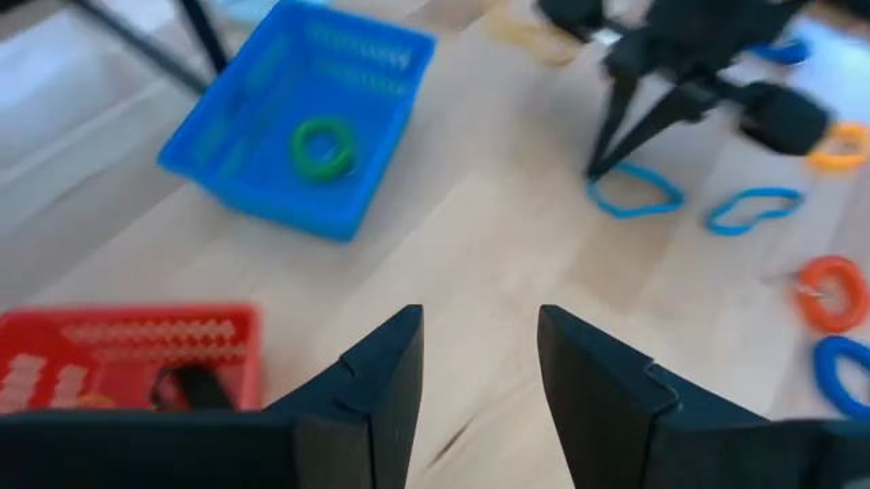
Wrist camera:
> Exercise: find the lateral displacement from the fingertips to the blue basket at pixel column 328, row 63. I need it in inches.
left 3.7
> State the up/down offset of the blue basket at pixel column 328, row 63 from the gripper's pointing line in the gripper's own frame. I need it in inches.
up 2.9
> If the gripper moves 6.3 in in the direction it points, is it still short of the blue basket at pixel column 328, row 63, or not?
yes
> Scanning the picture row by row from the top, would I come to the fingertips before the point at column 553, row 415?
yes
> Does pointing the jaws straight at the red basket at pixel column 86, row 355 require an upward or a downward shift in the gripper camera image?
down
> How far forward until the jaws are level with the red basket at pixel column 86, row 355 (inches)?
3.7
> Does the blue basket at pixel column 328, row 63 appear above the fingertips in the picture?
yes
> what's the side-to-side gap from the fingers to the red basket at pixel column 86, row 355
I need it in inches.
left 7.5
